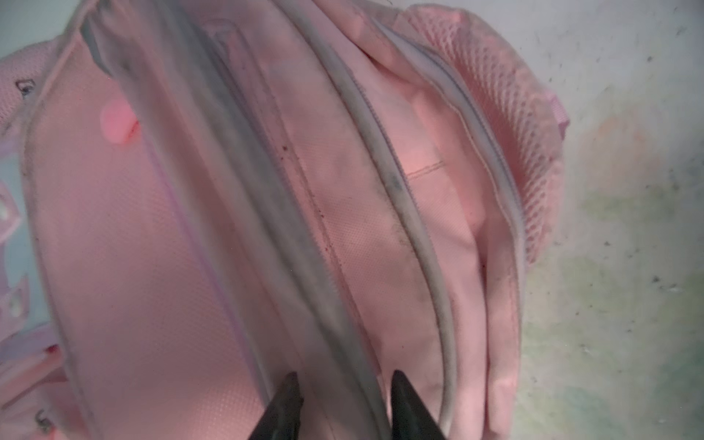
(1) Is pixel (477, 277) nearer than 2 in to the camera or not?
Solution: No
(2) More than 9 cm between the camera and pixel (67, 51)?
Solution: Yes
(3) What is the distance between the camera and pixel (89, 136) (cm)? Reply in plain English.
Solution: The range from the camera to pixel (89, 136) is 12.5 cm.
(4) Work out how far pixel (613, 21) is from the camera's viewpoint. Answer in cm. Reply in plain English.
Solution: From the viewpoint of this photo, pixel (613, 21) is 15.7 cm away.
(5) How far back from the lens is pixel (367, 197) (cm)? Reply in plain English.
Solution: Relative to the camera, pixel (367, 197) sits at a depth of 9.3 cm.
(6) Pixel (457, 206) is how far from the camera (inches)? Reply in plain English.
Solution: The distance between the lens and pixel (457, 206) is 4.2 in.
